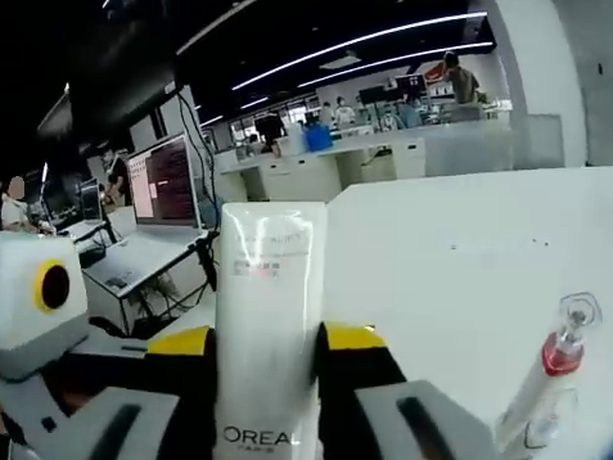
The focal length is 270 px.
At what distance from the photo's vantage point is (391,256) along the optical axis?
573 mm

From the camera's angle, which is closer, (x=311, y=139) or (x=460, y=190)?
(x=460, y=190)

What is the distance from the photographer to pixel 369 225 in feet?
2.48

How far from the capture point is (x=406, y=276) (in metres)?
0.49

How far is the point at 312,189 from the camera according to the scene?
2.87 metres

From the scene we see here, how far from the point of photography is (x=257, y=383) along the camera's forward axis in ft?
0.31

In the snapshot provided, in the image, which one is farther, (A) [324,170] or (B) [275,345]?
(A) [324,170]

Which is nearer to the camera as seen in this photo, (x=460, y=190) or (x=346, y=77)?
(x=460, y=190)

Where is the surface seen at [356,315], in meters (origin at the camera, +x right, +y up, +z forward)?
(0.086, -0.142, 0.430)

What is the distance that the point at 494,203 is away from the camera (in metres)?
0.64

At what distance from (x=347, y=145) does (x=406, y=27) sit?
112.25 inches

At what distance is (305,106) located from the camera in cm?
515.4

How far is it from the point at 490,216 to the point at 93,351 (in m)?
0.78

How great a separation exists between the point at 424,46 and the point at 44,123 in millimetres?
6184

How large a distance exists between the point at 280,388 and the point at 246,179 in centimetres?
401.5

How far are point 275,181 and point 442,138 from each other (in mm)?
2212

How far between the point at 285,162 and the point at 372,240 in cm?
239.7

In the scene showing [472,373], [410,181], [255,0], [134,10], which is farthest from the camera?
[255,0]

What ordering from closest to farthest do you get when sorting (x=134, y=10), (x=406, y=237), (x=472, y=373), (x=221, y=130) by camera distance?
(x=472, y=373), (x=134, y=10), (x=406, y=237), (x=221, y=130)

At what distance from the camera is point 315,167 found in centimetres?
274.0

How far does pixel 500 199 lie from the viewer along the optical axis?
2.125 ft

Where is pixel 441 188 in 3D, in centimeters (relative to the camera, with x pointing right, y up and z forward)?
(48.9, 13.8, 87.8)

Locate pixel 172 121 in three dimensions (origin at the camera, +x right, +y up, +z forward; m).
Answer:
(-2.306, 1.891, 4.024)
